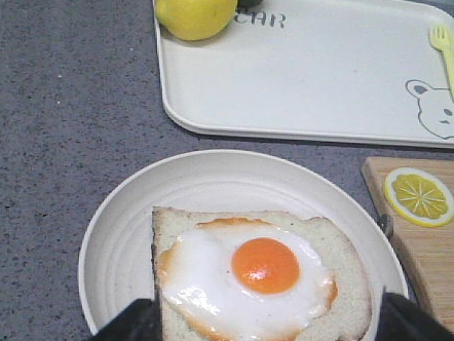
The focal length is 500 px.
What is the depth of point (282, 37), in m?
0.53
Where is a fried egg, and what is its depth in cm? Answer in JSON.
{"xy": [249, 283], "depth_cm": 29.4}
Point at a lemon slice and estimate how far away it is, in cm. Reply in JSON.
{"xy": [415, 192], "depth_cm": 39.4}
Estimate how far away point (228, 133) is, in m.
0.40
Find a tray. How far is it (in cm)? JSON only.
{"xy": [326, 64], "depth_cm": 51.9}
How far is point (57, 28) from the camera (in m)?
0.45
